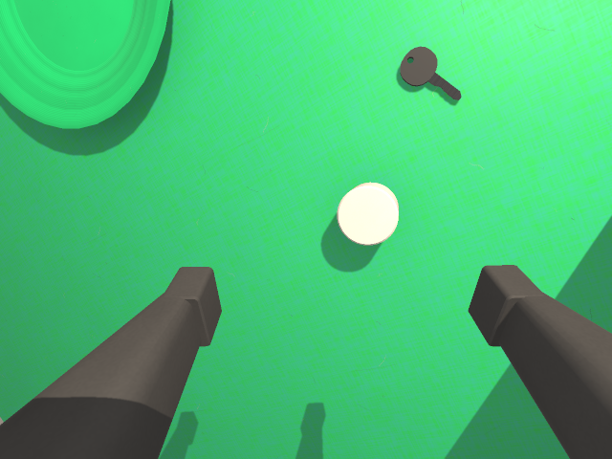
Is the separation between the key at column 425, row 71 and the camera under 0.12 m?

no

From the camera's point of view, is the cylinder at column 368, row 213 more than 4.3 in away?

yes

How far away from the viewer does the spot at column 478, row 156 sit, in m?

It's 0.205 m away.

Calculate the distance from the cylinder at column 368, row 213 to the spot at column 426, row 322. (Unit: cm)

That's roughly 10.5 cm.

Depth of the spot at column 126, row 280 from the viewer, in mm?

About 326 mm from the camera.

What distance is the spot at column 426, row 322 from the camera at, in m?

0.242 m, roughly.

